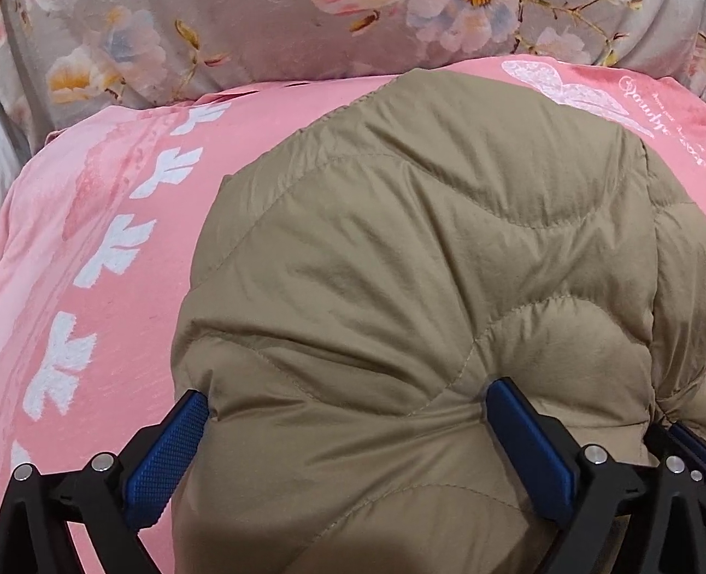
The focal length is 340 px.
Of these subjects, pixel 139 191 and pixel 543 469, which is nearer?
pixel 543 469

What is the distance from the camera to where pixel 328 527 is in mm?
75

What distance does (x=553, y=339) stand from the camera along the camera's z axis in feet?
0.32

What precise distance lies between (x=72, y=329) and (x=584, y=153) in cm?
39.4

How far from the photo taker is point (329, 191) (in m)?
0.10

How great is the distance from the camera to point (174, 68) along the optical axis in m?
0.45

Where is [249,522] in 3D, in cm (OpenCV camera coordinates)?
(-2.9, 6.7, 7.5)

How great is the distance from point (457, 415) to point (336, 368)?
42 millimetres

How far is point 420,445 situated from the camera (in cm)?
9.3

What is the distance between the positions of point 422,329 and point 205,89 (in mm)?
640

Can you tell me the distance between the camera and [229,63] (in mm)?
468

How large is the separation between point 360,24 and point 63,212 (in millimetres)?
547

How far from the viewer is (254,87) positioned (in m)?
0.52

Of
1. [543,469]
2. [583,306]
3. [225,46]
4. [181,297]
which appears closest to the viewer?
[543,469]

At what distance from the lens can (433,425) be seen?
97mm

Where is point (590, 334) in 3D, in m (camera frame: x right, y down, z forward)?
(0.081, 0.016, 0.093)

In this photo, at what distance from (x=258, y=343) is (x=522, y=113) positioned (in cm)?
12.0

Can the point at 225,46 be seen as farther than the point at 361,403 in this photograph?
Yes

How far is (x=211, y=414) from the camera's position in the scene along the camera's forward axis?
0.10m

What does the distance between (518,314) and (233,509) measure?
0.353ft

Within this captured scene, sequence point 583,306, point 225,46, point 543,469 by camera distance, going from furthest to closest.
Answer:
point 225,46, point 583,306, point 543,469

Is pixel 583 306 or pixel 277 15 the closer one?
pixel 583 306

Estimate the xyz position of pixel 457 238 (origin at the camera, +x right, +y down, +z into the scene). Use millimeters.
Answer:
(32, -15, 99)
